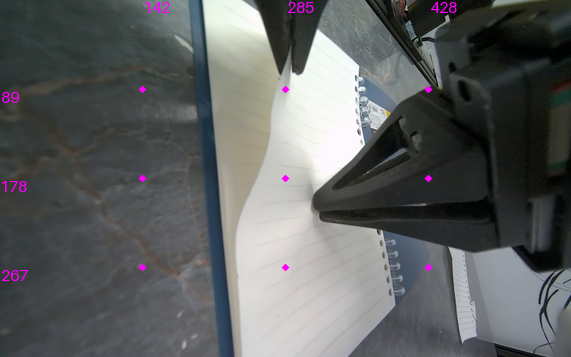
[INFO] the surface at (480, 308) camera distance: 47.8 centimetres.
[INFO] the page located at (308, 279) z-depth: 11.1 centimetres.
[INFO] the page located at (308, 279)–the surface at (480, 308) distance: 62.3 centimetres.
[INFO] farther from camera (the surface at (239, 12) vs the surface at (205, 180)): The surface at (239, 12).
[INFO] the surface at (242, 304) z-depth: 8.5 centimetres.
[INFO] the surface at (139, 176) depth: 7.1 centimetres.
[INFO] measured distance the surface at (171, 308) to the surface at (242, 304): 2.7 centimetres.
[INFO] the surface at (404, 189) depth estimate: 8.3 centimetres.
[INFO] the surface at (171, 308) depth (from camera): 7.1 centimetres.
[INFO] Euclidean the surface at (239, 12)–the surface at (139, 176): 10.1 centimetres.
